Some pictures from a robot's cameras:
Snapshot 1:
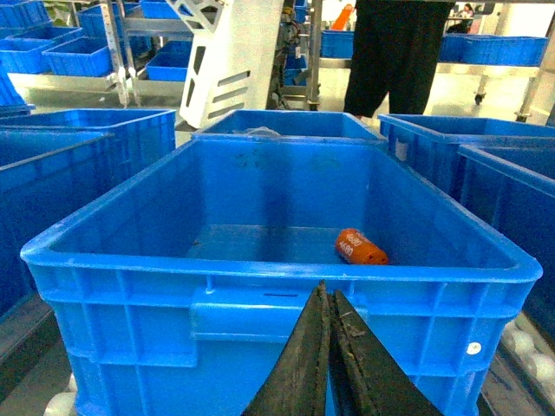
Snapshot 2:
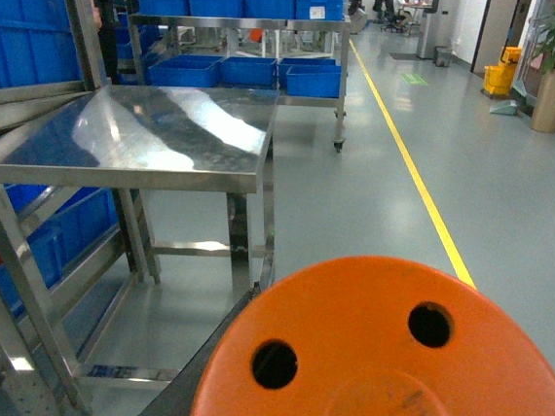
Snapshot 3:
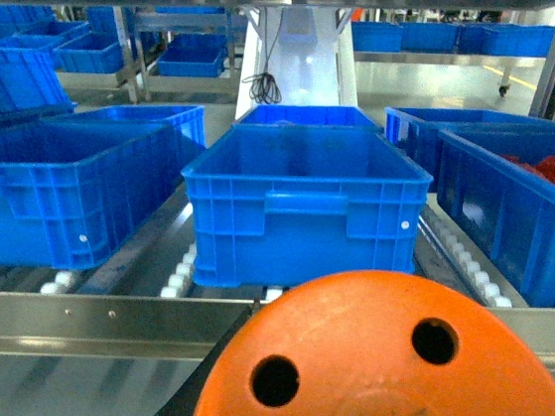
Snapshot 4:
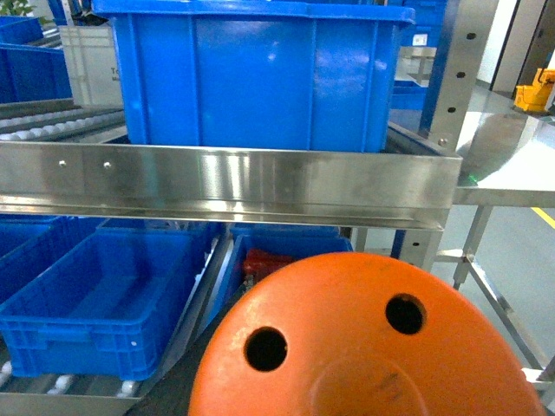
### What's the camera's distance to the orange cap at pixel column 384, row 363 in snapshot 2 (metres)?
~0.069 m

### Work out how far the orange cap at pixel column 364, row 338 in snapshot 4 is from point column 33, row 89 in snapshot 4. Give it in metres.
~1.406 m

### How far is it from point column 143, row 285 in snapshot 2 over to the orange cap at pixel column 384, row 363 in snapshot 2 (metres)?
~1.690 m

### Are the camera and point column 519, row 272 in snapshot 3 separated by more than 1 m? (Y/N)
N

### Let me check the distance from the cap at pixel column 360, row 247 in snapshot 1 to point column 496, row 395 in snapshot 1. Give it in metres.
~0.232 m

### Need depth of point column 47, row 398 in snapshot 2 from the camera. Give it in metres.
~1.017 m

